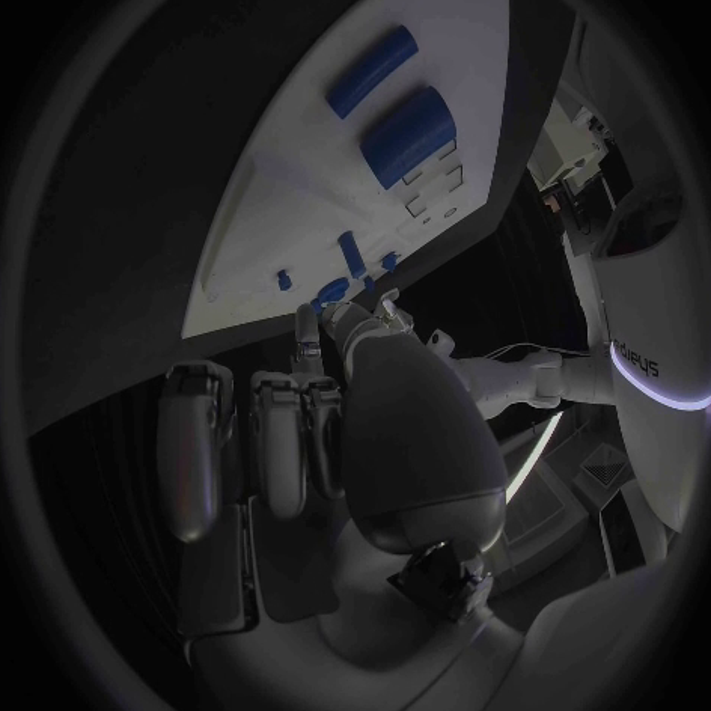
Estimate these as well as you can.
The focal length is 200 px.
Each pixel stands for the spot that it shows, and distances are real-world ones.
A straight line from the spot at (396, 231) to the spot at (231, 226) would be 0.246 m long.
Seen from the camera, the spot at (469, 204) lies at a depth of 0.298 m.
The distance from the camera to the spot at (366, 155) comes out to 0.111 m.
The camera is separated from the spot at (500, 195) by 0.322 m.
As for the spot at (244, 246) and the spot at (396, 231), the farther away is the spot at (396, 231).
Along the camera's viewing axis, the spot at (280, 143) is 0.091 m out.
